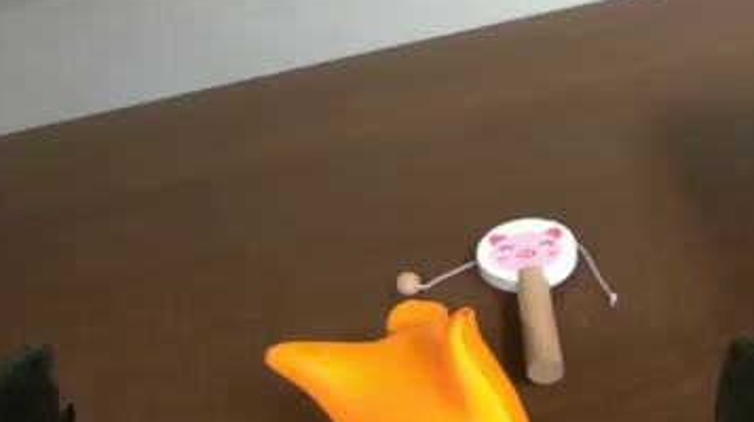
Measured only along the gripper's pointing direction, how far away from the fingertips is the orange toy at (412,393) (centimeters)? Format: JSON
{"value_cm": 9.3}
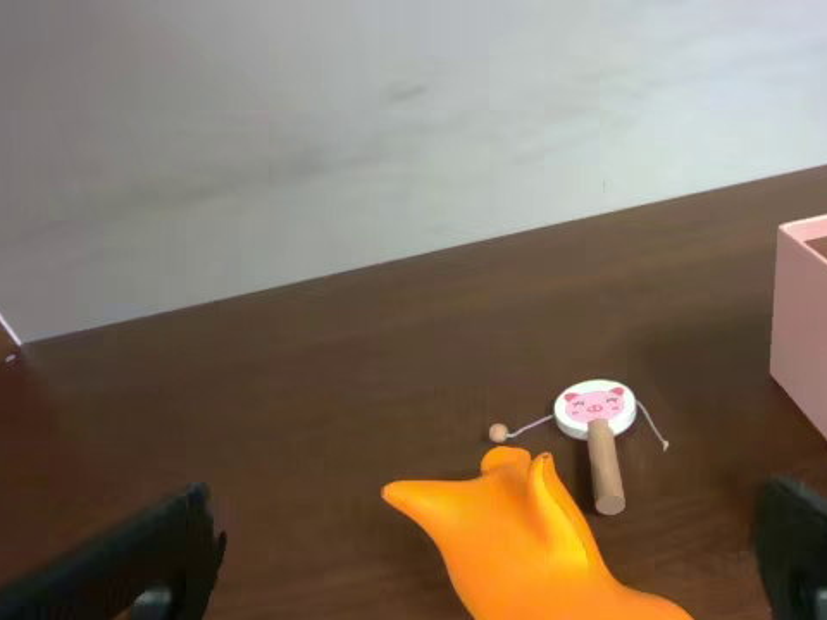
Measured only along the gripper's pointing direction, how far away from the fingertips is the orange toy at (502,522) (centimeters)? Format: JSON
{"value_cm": 9.3}
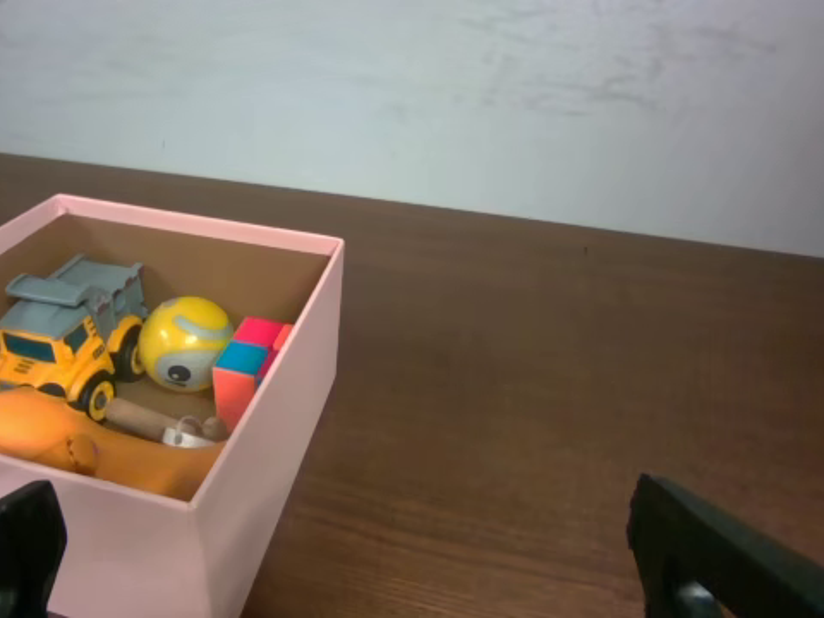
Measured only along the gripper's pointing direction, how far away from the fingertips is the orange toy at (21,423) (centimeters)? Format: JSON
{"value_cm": 12.0}
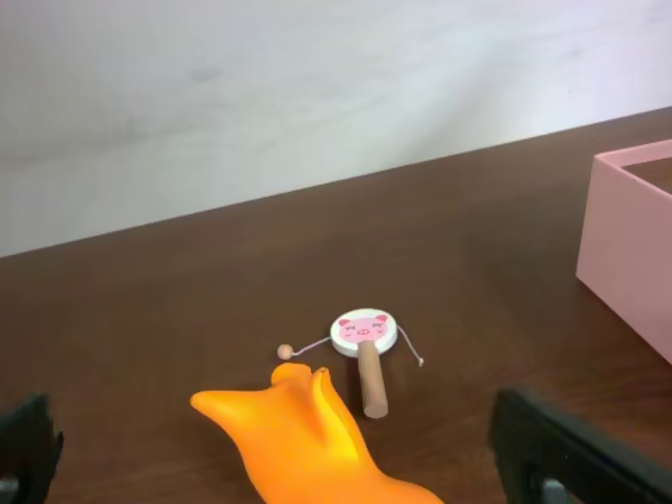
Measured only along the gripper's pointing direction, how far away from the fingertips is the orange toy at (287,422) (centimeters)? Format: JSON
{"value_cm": 9.6}
